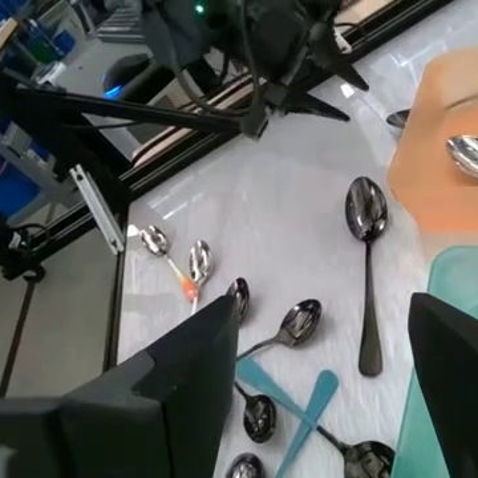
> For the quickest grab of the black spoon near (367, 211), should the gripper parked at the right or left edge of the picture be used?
Right
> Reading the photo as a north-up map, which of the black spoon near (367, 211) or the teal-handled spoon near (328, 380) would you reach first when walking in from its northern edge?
The black spoon
